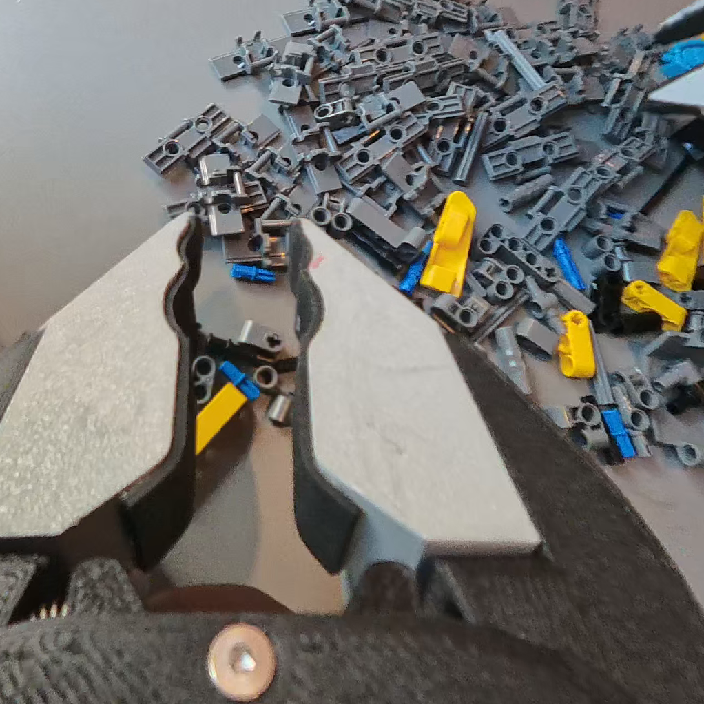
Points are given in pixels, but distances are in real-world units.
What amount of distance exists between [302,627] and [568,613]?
0.092ft

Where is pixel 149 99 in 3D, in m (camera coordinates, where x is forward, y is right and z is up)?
(0.199, -0.082, 0.102)

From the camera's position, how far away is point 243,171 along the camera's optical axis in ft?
0.649

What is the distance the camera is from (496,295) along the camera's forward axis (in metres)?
0.213

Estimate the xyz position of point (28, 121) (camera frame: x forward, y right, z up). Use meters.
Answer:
(0.183, -0.124, 0.088)

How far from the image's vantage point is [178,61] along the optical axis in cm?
20.7

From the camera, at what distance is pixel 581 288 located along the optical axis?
0.229 metres

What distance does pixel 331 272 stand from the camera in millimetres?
109

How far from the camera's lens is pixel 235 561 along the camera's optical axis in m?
0.175

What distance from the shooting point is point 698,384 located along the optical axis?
0.227 meters

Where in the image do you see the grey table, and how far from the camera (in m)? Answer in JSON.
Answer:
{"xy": [16, 58], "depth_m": 0.186}

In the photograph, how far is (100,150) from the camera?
18.9cm

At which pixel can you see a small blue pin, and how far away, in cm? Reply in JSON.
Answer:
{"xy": [252, 273], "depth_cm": 19.0}
